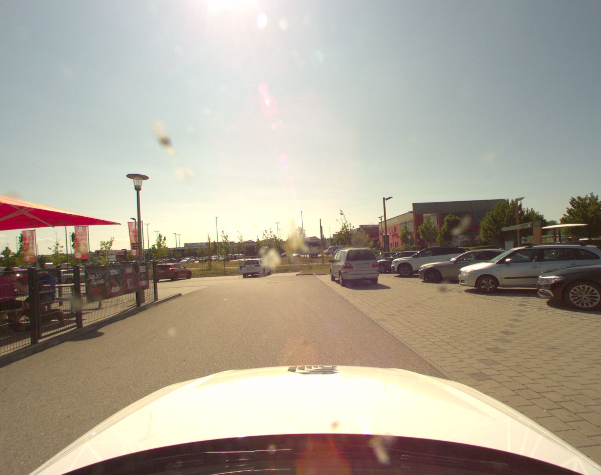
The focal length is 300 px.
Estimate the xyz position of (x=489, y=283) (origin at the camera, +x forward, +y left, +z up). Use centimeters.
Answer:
(956, -618, -147)

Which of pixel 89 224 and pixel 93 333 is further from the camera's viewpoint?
pixel 89 224

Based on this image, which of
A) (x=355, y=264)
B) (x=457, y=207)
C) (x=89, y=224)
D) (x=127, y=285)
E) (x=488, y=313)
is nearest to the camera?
(x=488, y=313)

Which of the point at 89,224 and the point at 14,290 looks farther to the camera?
the point at 89,224

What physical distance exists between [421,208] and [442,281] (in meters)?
62.4

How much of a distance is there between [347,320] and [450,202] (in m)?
74.0

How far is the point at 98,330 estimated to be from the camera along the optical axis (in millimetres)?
6440

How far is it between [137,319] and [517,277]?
10975mm

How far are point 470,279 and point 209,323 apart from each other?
8.41 metres

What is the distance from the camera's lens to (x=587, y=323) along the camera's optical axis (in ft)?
17.9

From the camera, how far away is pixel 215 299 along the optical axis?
1052cm

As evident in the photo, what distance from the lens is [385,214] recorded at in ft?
85.3

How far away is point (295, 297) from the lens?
10.7 metres

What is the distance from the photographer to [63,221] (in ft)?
30.5

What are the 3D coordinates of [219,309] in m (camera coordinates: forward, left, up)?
(8.38, 2.25, -2.00)

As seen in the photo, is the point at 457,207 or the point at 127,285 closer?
the point at 127,285

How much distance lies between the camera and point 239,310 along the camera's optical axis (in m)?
8.33

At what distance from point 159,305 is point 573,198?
44.8 meters

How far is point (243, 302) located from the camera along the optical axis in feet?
31.7

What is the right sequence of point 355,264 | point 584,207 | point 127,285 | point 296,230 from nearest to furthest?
point 127,285 → point 355,264 → point 584,207 → point 296,230

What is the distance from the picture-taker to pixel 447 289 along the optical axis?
1093 cm

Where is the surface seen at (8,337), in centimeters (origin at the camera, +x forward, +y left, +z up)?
(570, 548, -186)

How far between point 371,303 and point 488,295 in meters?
3.68
